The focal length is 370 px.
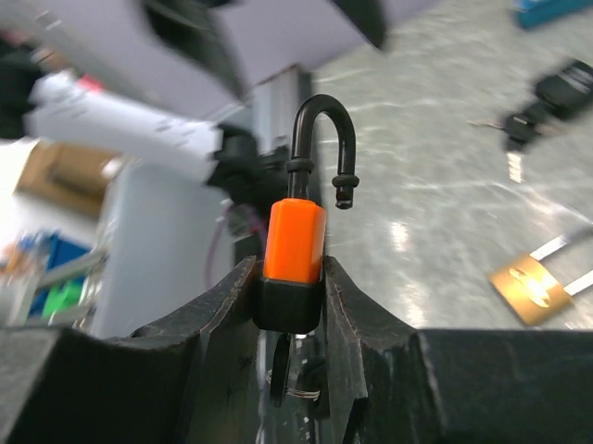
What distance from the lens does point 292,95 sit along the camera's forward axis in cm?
67.7

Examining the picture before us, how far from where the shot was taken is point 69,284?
83.2 centimetres

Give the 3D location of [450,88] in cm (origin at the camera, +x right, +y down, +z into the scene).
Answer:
(20.1, -18.0, 49.4)

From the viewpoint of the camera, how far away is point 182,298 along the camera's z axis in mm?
614

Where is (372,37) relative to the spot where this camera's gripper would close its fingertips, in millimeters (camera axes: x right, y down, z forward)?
(42, -114, 39)

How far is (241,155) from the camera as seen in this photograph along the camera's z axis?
18.57 inches

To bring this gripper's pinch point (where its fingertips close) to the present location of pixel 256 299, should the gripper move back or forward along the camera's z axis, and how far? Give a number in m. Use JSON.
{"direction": "back", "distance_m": 0.030}

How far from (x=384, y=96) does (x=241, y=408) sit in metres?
0.534

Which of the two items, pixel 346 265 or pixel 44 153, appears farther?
pixel 44 153

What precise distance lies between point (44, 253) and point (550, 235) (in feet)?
7.073

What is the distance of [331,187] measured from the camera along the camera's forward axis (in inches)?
21.23

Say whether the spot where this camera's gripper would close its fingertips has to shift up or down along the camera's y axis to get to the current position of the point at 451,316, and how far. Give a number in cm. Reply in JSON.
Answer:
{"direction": "down", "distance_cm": 8.2}

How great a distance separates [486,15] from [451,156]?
0.761 feet

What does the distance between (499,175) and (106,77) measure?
0.702 meters

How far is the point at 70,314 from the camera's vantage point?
75.9cm

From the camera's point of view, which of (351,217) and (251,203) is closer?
(351,217)

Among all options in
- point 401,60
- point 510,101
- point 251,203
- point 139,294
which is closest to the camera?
point 510,101

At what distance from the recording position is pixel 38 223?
214.3 cm

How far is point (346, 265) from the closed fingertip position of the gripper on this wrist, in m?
0.330

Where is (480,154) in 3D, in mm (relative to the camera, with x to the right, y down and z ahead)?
(211, -79, 432)

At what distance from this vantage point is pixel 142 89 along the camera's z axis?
747mm

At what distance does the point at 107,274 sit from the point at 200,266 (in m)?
0.296

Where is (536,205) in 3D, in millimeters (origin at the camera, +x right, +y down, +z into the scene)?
(242, -15, 375)

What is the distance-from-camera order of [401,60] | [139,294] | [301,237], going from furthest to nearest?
[139,294] → [401,60] → [301,237]

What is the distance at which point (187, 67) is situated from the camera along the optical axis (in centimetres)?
70.9

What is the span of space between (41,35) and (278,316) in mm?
756

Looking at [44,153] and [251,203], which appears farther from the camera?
[44,153]
